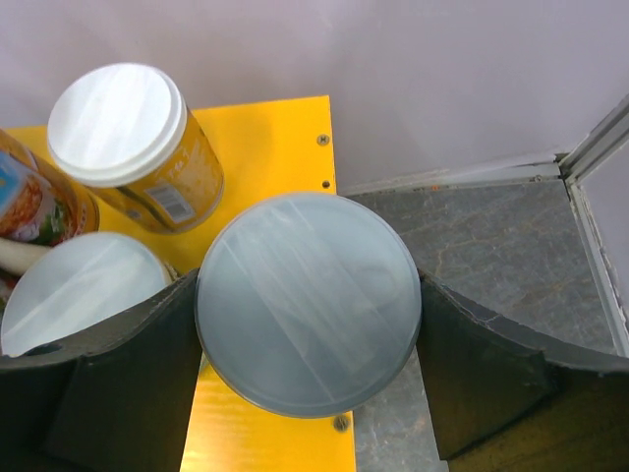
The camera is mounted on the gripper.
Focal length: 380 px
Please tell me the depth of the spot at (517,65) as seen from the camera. 0.413 metres
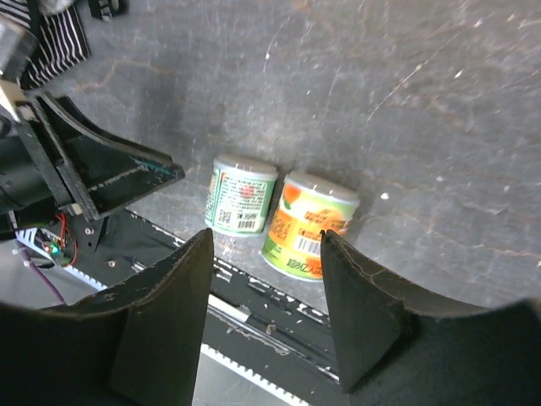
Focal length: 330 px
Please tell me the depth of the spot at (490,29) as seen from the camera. 0.299 metres
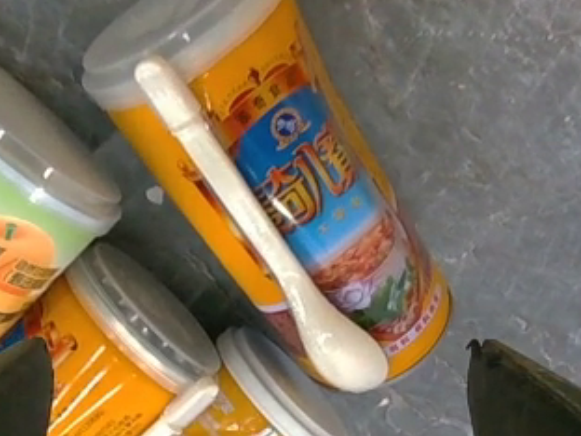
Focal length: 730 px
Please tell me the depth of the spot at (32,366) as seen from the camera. 0.135 metres
